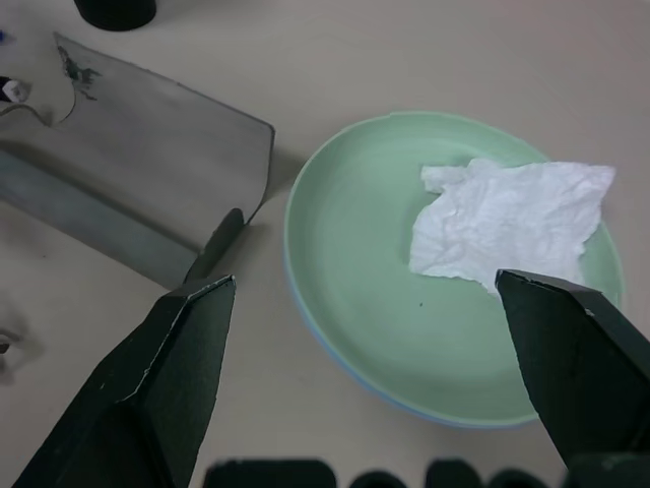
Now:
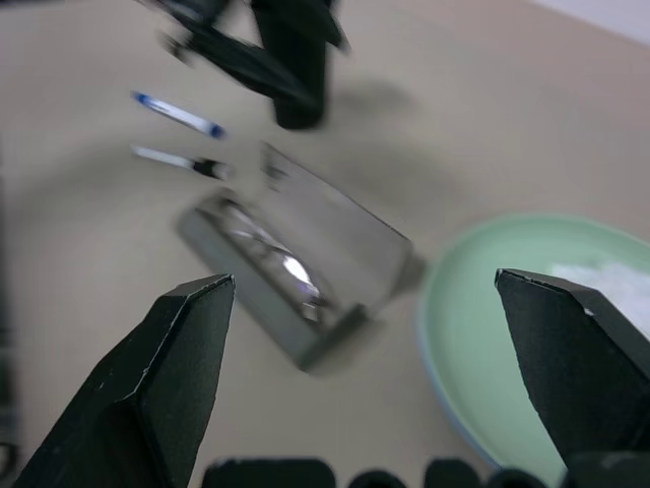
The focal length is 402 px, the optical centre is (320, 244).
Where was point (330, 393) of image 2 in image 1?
hidden
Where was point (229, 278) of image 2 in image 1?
on the gripper
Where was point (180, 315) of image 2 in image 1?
on the gripper
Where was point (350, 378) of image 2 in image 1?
hidden
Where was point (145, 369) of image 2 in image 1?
on the gripper
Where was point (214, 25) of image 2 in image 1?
out of view
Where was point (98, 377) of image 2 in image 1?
on the gripper
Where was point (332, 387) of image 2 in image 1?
hidden
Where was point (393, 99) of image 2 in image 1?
out of view
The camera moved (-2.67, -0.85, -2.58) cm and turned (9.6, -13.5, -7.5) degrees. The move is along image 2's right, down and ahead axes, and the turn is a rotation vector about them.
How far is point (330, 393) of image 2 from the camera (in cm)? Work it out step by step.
Match in image 1: hidden, so can't triangulate
Depth ≈ 22.6 cm
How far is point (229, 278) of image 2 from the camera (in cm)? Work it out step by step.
Match in image 1: it moves with the camera, so can't triangulate
Depth ≈ 10.4 cm
